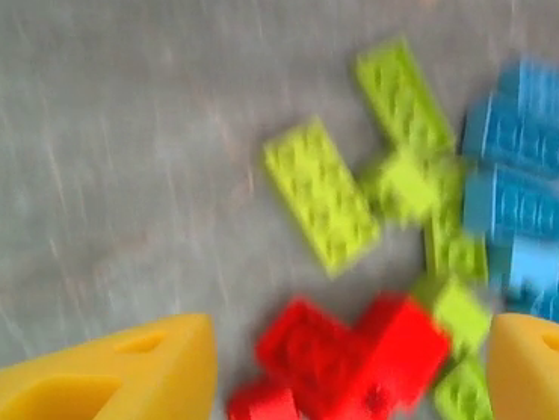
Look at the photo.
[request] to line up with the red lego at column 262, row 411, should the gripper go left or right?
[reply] Left.
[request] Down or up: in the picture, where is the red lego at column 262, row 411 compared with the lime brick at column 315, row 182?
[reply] Down.
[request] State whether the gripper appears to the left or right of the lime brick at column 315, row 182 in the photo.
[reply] Right.
